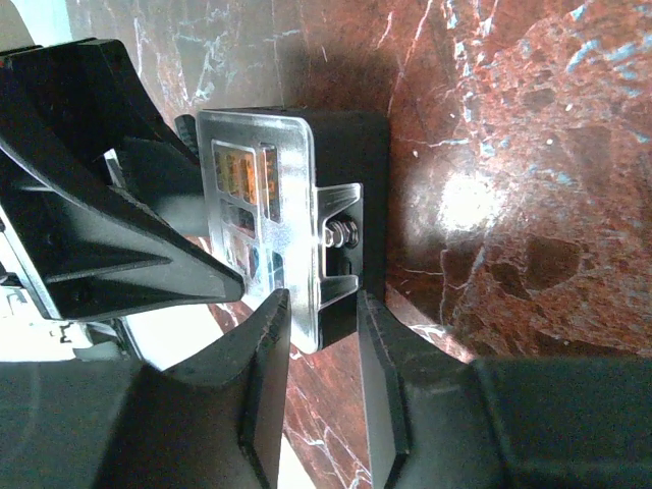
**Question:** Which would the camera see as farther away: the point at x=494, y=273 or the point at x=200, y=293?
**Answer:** The point at x=200, y=293

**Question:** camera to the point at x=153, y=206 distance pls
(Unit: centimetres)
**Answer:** 21.5 centimetres

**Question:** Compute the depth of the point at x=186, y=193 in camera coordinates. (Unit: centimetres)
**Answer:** 21.0 centimetres

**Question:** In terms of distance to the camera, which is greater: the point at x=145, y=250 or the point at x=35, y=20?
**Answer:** The point at x=35, y=20

